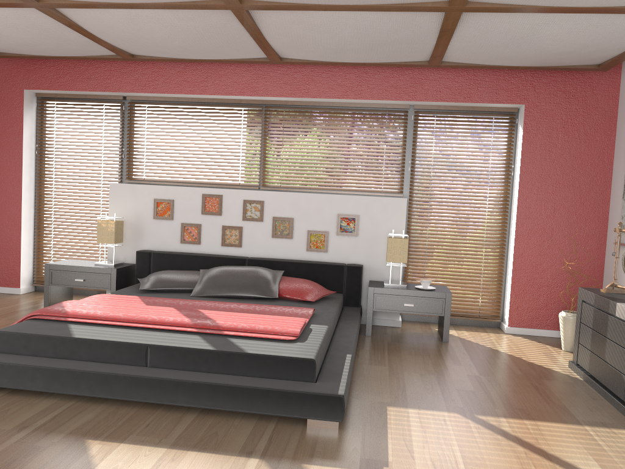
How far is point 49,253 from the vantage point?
18.9 feet

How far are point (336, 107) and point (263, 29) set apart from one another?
4.93ft

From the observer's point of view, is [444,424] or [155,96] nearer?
[444,424]

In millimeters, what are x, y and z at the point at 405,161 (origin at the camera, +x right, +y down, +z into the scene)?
(906, -710, 5267)

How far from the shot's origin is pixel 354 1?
330cm

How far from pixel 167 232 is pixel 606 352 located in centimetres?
385

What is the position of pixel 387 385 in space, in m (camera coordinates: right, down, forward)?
(0.47, 0.95, 3.42)

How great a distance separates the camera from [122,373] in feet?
9.24

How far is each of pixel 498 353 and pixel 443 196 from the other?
5.31 feet

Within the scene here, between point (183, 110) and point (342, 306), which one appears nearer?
point (342, 306)

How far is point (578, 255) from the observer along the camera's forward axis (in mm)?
4917

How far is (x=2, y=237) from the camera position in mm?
5622

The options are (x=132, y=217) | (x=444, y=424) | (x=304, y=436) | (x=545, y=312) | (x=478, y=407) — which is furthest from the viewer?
(x=132, y=217)

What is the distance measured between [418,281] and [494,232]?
0.87 m

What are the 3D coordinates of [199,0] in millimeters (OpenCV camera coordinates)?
(-730, -1510, 3491)

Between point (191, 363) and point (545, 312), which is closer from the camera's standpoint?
point (191, 363)

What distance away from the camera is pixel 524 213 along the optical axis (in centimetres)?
495

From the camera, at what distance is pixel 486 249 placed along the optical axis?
207 inches

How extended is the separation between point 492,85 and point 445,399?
301 centimetres

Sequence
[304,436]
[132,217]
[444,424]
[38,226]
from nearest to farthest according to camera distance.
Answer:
[304,436] → [444,424] → [132,217] → [38,226]

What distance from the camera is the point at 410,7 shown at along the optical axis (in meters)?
3.35

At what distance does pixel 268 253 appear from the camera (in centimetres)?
517

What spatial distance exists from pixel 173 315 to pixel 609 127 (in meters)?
4.07
